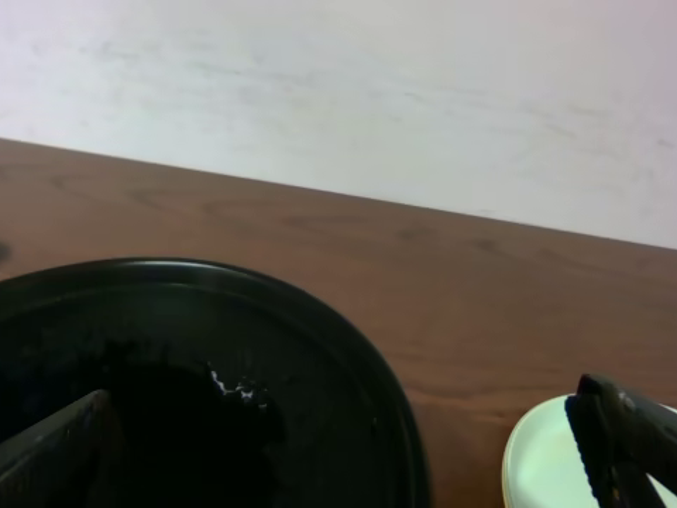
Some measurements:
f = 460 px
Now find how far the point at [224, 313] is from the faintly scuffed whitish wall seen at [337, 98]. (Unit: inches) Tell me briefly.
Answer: ~12.7 inches
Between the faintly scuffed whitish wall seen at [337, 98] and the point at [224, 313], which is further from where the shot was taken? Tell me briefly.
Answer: The faintly scuffed whitish wall seen at [337, 98] sits farther back.
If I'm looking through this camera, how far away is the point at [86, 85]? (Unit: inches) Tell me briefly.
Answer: Estimated at 23.8 inches.
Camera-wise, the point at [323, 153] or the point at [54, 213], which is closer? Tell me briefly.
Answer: It looks like the point at [54, 213] is nearer.
